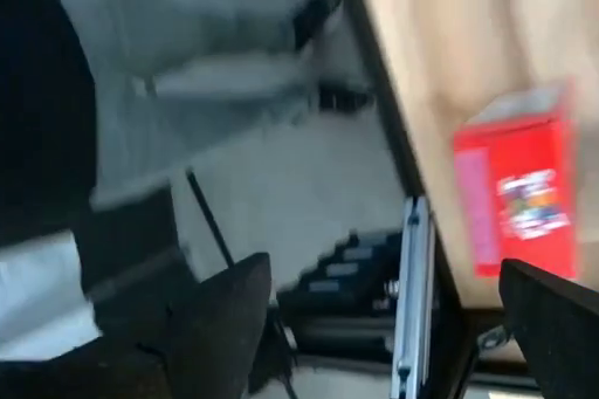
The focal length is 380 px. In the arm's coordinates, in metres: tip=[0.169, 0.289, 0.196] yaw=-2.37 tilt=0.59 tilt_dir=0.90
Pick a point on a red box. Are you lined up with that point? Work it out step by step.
Red box: at (514, 142)
Spot straight below the gripper: (473, 189)
Error right in the image ≈ 0.013 m
Error up in the image ≈ 0.024 m
Image right, in the arm's axes = (cos(yaw), sin(yaw)) = (cos(-2.37), sin(-2.37)) = (-0.717, -0.697)
Image up, in the arm's axes = (-sin(yaw), cos(yaw)) = (0.697, -0.717)
Move = error right × image right + error up × image up = 0.013 × (-0.717, -0.697) + 0.024 × (0.697, -0.717) = (0.007, -0.026) m
New position = tip + move = (0.169, 0.289) + (0.007, -0.026) = (0.176, 0.263) m
Distance to move = √(0.007² + (-0.026)²) = 0.027 m
Lined up (within 0.02 m)? 0.027 ≥ 0.02, so no
